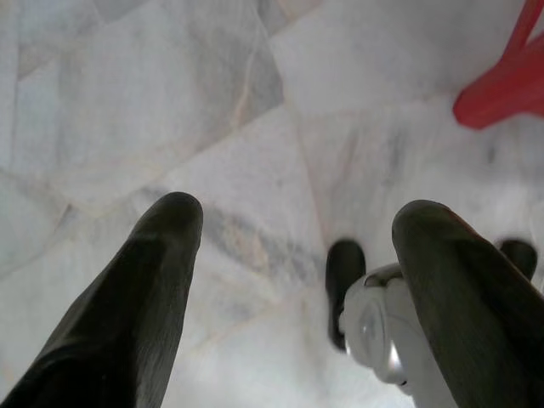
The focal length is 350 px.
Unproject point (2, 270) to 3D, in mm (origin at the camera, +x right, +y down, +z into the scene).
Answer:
(-553, 134, 698)

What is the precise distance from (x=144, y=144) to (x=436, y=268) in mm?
685

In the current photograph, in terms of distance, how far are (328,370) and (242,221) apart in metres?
0.32

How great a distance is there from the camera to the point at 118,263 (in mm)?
66

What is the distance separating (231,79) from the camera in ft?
2.21

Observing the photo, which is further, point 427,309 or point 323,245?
point 323,245

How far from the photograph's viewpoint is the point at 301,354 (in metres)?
0.64

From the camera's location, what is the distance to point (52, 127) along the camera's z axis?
704mm

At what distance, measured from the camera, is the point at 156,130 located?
0.68 meters

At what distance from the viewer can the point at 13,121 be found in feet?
2.34

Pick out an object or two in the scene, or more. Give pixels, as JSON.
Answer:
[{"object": "red stool leg", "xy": [501, 86]}]

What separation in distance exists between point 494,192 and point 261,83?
0.48 meters

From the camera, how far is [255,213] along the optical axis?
65.5 centimetres

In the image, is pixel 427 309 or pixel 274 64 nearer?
pixel 427 309

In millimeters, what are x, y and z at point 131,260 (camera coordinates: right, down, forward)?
(-28, 11, 67)

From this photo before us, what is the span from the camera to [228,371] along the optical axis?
64.9cm

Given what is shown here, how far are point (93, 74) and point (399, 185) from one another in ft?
2.12
